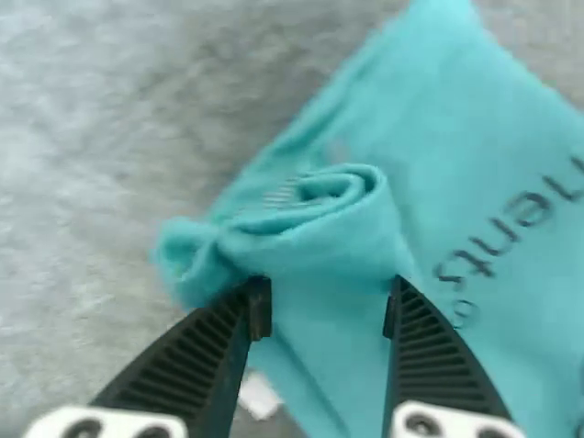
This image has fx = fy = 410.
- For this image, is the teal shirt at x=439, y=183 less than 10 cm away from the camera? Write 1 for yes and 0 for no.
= 0
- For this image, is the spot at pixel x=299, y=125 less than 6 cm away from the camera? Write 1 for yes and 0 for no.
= 0
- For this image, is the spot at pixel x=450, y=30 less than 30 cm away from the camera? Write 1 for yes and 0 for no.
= 1
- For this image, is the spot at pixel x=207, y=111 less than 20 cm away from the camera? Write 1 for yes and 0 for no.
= 1
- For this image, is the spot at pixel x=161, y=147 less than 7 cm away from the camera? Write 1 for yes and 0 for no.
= 0
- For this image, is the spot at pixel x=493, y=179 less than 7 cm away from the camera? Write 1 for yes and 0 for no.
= 0
